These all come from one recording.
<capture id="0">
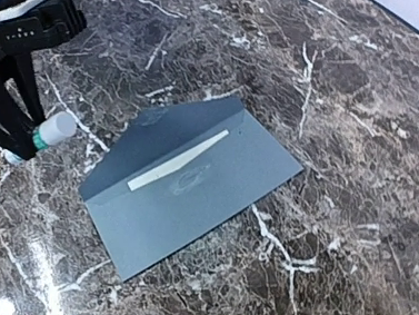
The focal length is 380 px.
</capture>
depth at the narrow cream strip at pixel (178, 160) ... 43 centimeters
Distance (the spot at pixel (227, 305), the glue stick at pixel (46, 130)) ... 22 centimeters
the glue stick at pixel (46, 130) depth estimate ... 27 centimeters
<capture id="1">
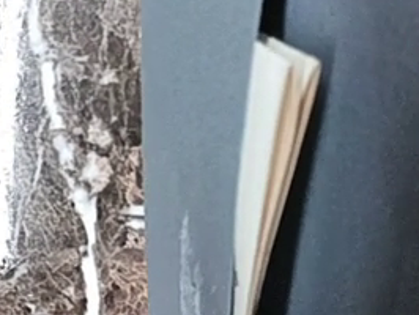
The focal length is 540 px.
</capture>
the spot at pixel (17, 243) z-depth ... 19 centimeters
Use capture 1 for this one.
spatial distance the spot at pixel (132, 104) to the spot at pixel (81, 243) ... 6 centimeters
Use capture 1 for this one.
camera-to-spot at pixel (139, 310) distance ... 20 centimeters
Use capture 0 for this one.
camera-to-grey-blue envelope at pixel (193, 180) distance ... 41 centimeters
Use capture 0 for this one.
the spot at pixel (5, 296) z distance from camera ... 35 centimeters
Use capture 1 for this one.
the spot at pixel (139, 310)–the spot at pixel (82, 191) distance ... 5 centimeters
